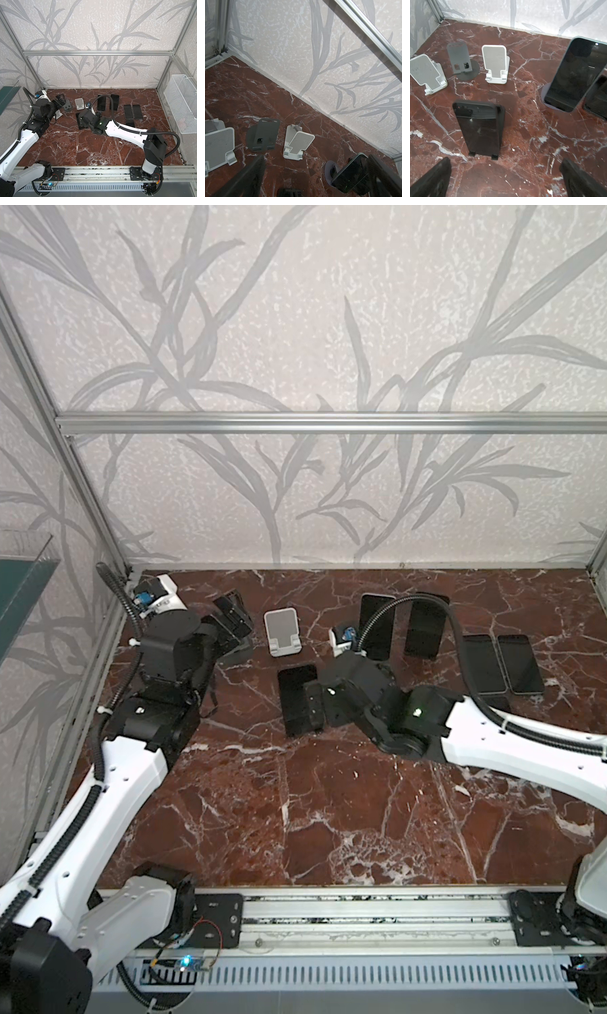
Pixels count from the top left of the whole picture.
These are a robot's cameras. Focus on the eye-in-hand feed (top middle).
### The grey stand at (264, 134): how far in front of the fingers, along the direction the hand points?
6.7 in

### Sideways, where's the grey stand at (264, 134) compared to the fingertips?
Left 5.4 in

